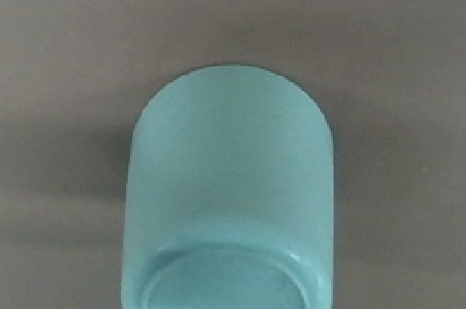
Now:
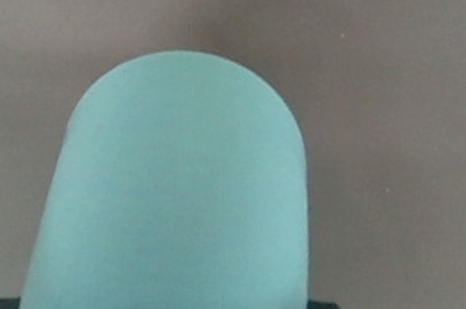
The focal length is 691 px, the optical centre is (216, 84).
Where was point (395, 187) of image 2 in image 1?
[435, 164]
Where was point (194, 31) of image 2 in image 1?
out of view
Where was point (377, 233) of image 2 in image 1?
[410, 224]
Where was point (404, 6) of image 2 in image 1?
out of view
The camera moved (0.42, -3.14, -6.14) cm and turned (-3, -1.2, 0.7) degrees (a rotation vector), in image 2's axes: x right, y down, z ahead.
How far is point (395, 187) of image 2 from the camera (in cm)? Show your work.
Match in image 1: (435, 164)
Lens distortion: small
Without the rotation = (435, 164) rotated by (3, 1.2, -0.7) degrees = (451, 125)
Parallax in y = 125 - 187 = -62 px
Pixels from centre = 125 - 84 = 41 px
Depth = (focal length * move down - pixels from centre * move ahead) / parallax = (691 * (-3.14) - 41 * (-6.14)) / (-62) = (-2169.74 - (-251.74)) / (-62) = -1918 / (-62) = 30.9 cm
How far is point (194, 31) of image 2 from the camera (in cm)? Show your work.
Match in image 1: out of view, so can't triangulate
Depth ~ 28.4 cm
